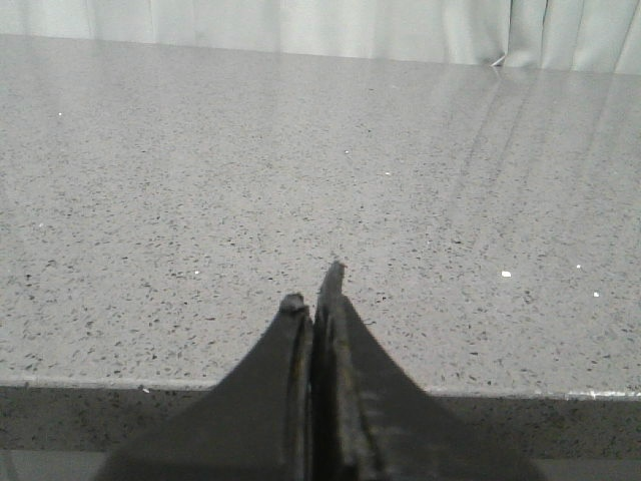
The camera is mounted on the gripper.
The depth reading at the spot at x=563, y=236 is 30.3 cm.
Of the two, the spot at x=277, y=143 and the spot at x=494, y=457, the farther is the spot at x=277, y=143.
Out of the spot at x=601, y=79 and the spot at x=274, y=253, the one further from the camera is the spot at x=601, y=79.
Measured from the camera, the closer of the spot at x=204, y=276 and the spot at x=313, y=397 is the spot at x=313, y=397.
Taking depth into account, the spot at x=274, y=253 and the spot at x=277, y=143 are 16.7 cm apart.
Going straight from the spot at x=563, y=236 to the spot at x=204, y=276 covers 21.5 cm.
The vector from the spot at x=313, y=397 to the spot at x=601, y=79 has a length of 78.6 cm.
